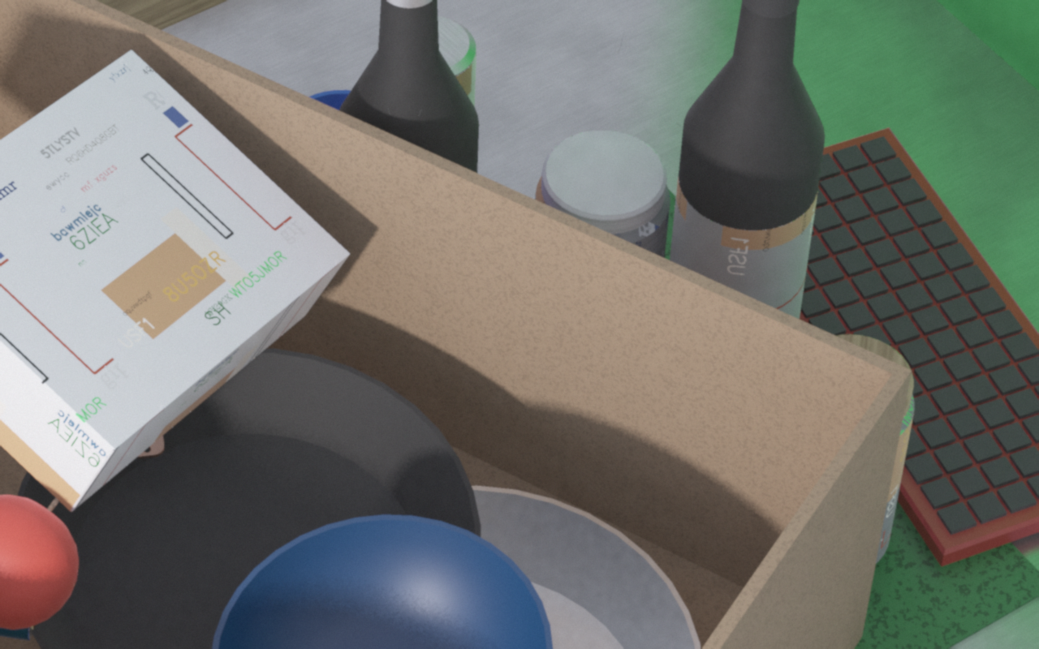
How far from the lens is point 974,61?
2.078 m

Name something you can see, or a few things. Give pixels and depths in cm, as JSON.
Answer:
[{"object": "box", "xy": [135, 273], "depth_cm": 164.6}]

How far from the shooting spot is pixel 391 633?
1643 millimetres

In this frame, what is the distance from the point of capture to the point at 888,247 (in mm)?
1944

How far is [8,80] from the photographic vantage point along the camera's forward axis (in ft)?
6.057

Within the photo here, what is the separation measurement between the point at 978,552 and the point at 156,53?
52.3 centimetres

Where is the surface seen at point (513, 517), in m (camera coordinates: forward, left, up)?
(1.777, 0.003, -0.104)

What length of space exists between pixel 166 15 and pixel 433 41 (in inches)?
22.23

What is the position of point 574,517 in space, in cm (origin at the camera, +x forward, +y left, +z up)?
(176.7, -2.9, -10.3)

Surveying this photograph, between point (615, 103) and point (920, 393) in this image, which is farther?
point (615, 103)

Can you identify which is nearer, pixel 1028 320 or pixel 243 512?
pixel 243 512

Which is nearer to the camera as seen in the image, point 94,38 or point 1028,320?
point 94,38

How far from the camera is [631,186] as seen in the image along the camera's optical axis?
5.943 ft

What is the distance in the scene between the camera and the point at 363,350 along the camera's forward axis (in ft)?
6.023

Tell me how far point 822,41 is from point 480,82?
0.220 meters

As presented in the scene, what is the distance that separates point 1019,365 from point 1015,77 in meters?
0.257

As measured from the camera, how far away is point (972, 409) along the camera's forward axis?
6.114 ft

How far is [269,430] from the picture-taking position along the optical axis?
1.770m
